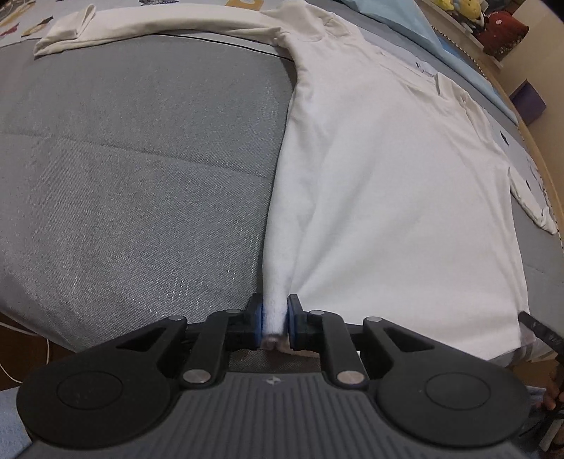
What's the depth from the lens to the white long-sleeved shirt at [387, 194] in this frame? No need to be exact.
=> 24 centimetres
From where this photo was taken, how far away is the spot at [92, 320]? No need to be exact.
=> 15 centimetres
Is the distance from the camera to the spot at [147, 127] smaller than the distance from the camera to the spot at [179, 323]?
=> No
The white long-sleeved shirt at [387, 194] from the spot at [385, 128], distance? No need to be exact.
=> 10 centimetres
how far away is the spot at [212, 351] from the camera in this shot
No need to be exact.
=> 7 centimetres
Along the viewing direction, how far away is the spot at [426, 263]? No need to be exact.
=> 23 centimetres
